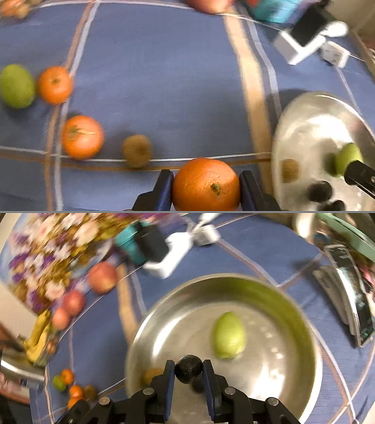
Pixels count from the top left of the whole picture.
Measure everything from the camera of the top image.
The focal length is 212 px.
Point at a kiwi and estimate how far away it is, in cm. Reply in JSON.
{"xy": [137, 150], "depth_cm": 16.4}
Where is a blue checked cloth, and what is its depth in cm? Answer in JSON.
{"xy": [148, 56], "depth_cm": 22.8}
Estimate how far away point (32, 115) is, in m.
0.159
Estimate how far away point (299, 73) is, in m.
0.304
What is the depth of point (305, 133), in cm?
24.9
